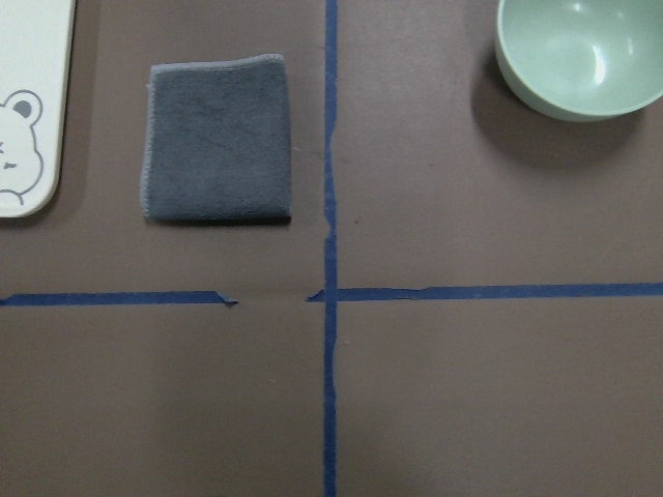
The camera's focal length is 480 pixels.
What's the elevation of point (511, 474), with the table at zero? Its height is 0.0 centimetres.
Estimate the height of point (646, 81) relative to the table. It's 3.3 centimetres up.
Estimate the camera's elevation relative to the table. The camera is at 37.8 centimetres.
